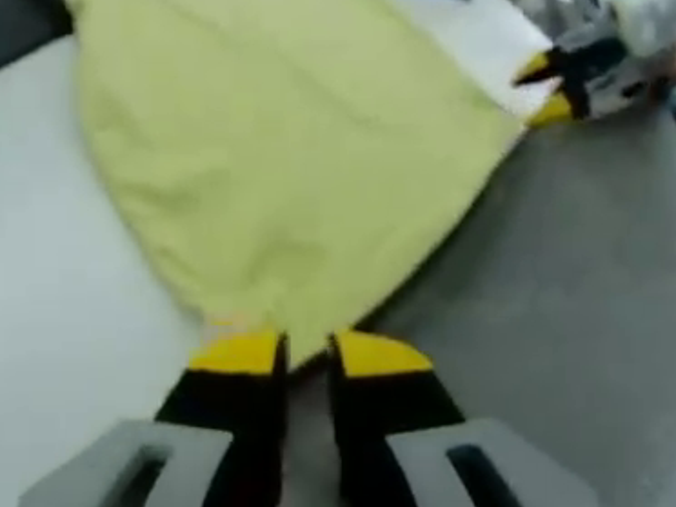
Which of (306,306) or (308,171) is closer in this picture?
(306,306)

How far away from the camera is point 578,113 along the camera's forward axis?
0.998 ft

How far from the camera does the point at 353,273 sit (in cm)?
20.3

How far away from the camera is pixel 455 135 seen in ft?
1.00

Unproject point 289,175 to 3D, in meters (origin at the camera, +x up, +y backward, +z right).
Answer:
(0.043, -0.209, -0.026)

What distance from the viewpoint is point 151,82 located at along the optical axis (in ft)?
0.61

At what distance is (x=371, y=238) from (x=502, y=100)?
0.29 metres

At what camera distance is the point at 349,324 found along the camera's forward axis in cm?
19.1

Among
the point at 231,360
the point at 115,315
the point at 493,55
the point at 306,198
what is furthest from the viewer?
the point at 493,55

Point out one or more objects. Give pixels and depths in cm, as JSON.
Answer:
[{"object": "yellow shirt", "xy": [273, 126], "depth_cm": 21.7}]

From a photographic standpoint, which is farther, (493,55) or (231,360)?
(493,55)

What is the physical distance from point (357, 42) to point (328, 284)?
0.734 feet

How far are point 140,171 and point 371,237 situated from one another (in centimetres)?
12.8

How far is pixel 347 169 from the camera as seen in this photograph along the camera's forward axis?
0.759 ft

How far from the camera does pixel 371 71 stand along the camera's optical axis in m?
0.29

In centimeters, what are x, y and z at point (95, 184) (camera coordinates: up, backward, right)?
(2.8, -15.5, -11.4)

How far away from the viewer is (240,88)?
0.22 m

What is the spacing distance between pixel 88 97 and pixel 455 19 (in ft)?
1.57
